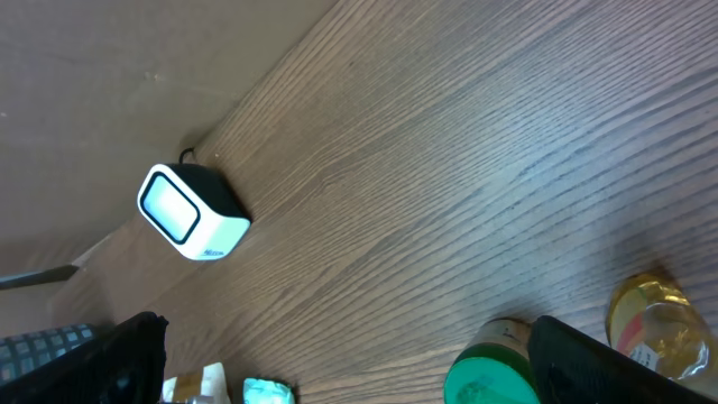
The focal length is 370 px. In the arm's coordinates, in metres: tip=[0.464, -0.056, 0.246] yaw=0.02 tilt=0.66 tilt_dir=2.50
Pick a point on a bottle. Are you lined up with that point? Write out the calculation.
Bottle: pixel (659, 334)
Going straight down, the gripper lands at: (513, 232)
Offset right in the image ≈ 0.087 m
Offset up in the image ≈ -0.043 m
Image right, in the arm's axes = (cos(yaw), sin(yaw)) = (cos(0.02), sin(0.02)) = (1.000, 0.020)
Image up, in the arm's axes = (-sin(yaw), cos(yaw)) = (-0.020, 1.000)
Move = offset right × image right + offset up × image up = 0.087 × (1.000, 0.020) + (-0.043) × (-0.020, 1.000) = (0.088, -0.041) m
New position = tip + move = (0.464, -0.056) + (0.088, -0.041) = (0.552, -0.097) m
Length of the move = √(0.088² + (-0.041)²) = 0.097 m
Lined up (within 0.02 m)? 0.097 ≥ 0.02, so no
